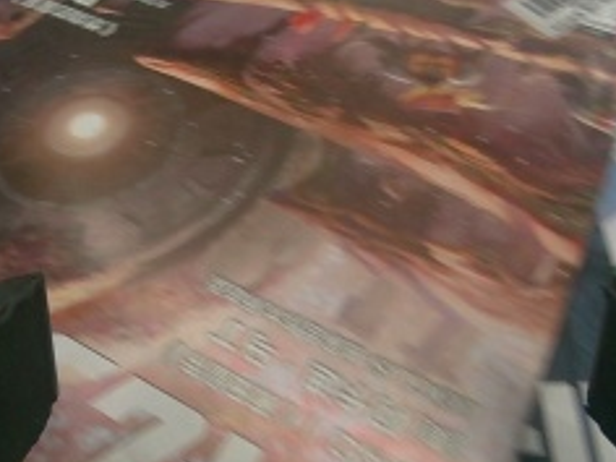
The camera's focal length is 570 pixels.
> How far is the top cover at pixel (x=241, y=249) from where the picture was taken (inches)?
About 5.0 in from the camera.
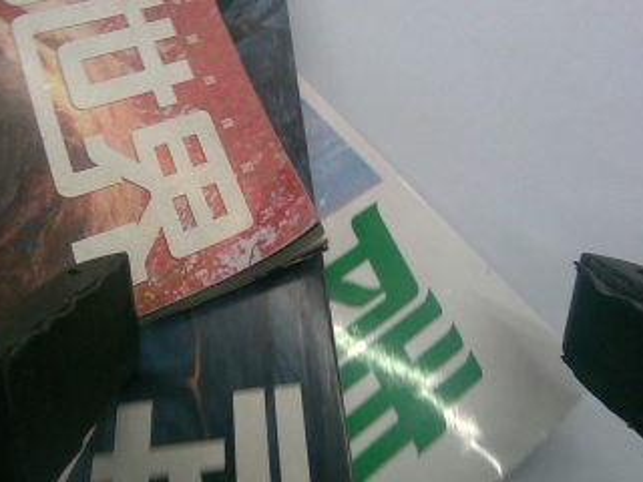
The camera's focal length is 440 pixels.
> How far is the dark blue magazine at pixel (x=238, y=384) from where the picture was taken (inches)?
About 3.6 in from the camera.
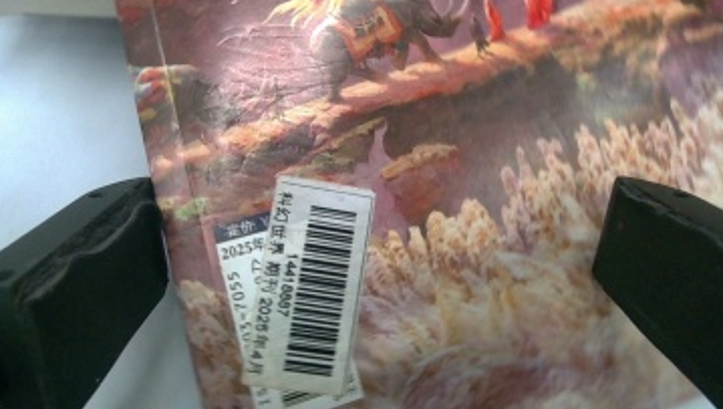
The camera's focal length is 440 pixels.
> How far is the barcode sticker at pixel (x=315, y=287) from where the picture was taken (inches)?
About 3.2 in from the camera.
